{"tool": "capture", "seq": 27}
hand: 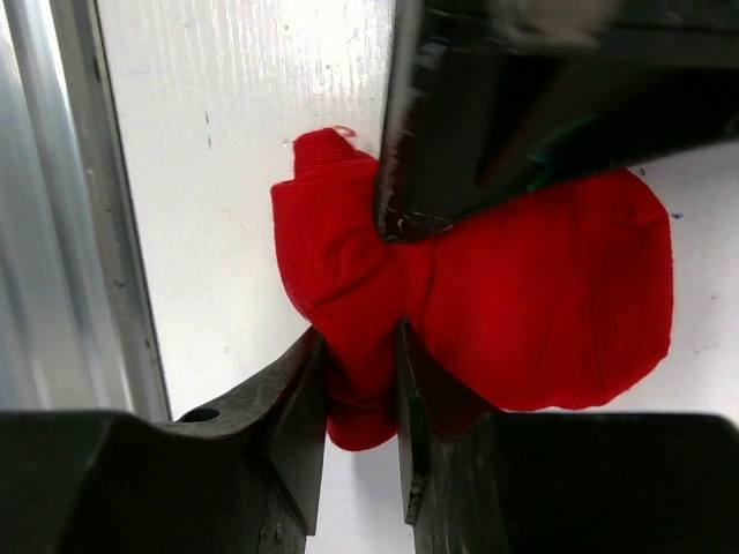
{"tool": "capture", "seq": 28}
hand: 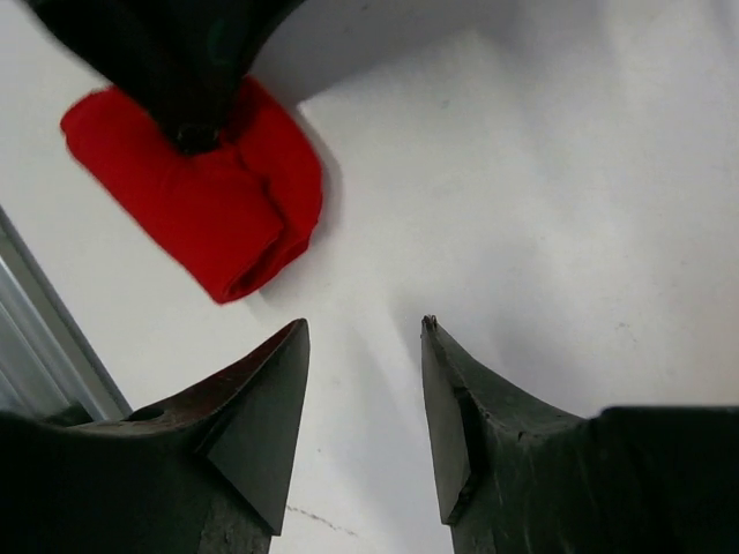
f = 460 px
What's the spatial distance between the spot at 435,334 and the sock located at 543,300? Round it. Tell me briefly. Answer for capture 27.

About 3 centimetres, straight-line.

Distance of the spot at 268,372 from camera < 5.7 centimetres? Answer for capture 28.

No.

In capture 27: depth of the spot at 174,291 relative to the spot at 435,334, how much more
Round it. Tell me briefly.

Roughly 3 centimetres.

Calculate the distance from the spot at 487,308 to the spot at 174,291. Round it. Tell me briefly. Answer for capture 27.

Roughly 12 centimetres in a straight line.

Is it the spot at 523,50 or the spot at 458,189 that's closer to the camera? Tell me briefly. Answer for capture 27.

the spot at 523,50

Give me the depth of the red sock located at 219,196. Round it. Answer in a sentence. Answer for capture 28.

I'd say 18 centimetres.

